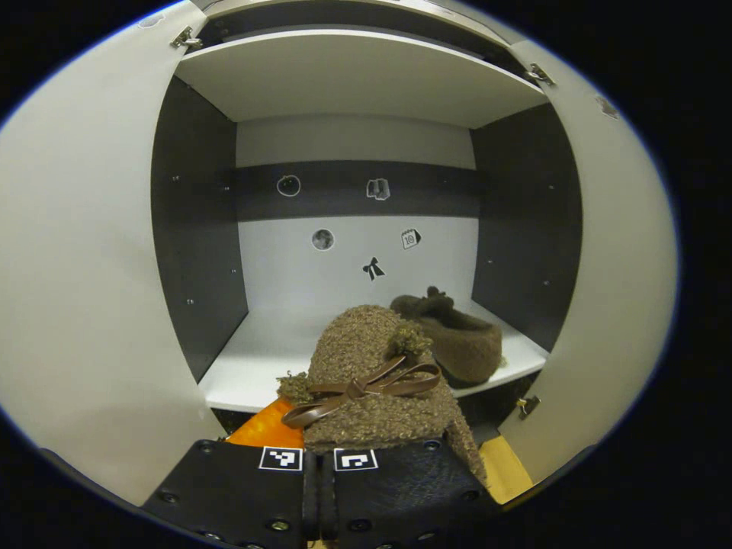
Subtracting the depth of the spot at (228, 400) from that of the spot at (524, 337) gives 5 in.
Seen from the camera, the spot at (246, 121) lies at a depth of 13 in.
Seen from the camera, the spot at (208, 419) lies at a depth of 7 in.
In the depth comparison of the spot at (488, 396) and the spot at (158, 329), the closer one is the spot at (158, 329).
Straight-line distance, the spot at (524, 337) to the spot at (228, 400): 17 in.
The camera is separated from the spot at (385, 424) by 3 in.
Measured point to point, the spot at (488, 396) and the spot at (208, 419) are 17 in apart.
